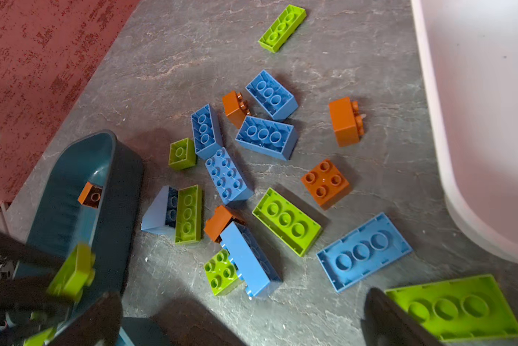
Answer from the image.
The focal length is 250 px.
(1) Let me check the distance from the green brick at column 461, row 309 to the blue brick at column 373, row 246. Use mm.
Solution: approx 59 millimetres
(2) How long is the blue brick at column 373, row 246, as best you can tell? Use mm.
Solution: It's 64 millimetres long.
